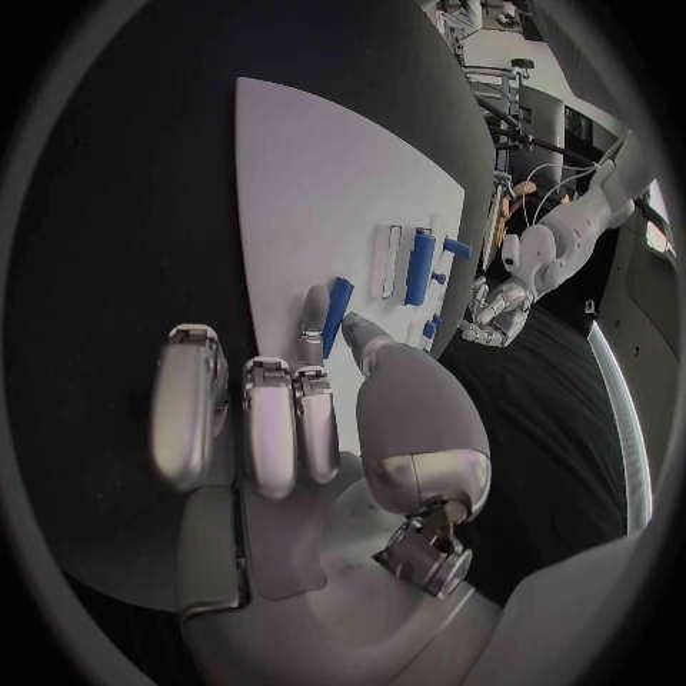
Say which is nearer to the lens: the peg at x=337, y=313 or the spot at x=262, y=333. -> spot at x=262, y=333
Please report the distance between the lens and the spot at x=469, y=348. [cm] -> 110.5
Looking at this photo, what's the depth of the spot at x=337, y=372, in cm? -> 18.6
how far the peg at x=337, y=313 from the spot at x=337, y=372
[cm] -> 6.1
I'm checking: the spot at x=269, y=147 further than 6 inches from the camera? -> no
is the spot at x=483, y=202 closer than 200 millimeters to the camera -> no
